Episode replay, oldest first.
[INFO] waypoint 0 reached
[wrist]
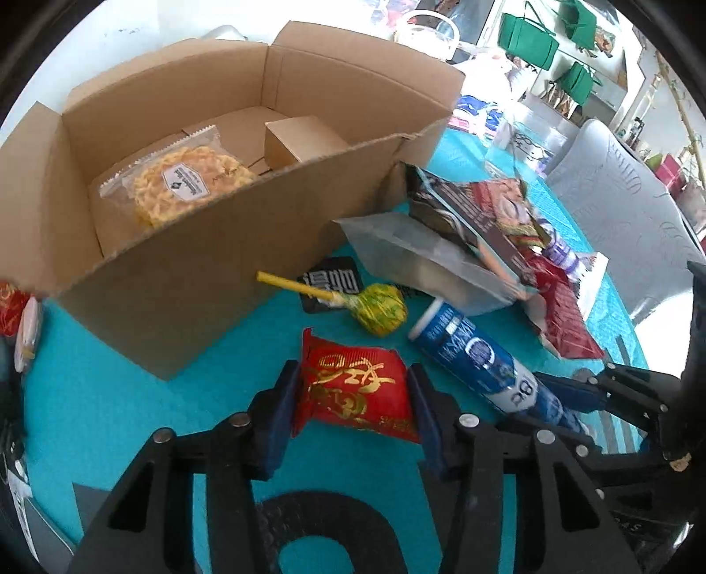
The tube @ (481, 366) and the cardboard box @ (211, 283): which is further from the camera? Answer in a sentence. That's the tube.
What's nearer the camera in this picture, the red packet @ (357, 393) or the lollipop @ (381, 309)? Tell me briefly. Going with the red packet.
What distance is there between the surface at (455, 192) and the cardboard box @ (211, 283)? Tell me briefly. ~13.0 cm
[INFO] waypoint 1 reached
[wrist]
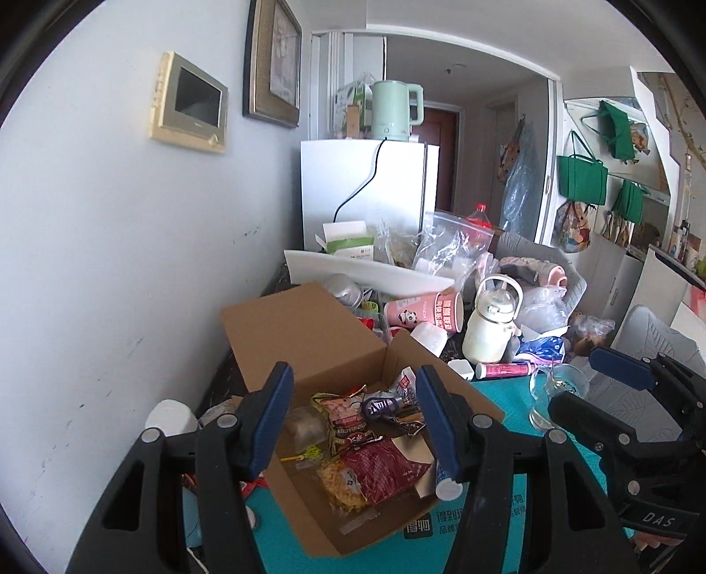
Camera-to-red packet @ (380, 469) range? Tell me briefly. 28.1 cm, roughly.
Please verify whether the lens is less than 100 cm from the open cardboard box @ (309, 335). yes
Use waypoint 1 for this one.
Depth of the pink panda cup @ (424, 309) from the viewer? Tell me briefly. Approximately 57.2 cm.
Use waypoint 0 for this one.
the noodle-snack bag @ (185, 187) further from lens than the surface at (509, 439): yes
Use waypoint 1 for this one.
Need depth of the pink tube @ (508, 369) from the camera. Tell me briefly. 48.0 cm or so.
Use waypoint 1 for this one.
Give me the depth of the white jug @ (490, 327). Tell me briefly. About 47.6 cm from the camera.
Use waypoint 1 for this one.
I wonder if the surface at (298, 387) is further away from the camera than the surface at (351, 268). no
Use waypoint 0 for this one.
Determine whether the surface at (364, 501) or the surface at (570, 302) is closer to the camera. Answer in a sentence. The closer one is the surface at (364, 501).
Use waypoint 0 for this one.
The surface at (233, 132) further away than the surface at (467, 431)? yes
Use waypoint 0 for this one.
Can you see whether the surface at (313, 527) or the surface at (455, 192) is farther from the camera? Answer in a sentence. The surface at (455, 192) is more distant.
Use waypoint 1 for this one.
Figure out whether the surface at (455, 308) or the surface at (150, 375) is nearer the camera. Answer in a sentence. The surface at (150, 375) is nearer.
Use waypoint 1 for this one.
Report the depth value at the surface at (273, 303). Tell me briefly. About 53.0 cm.
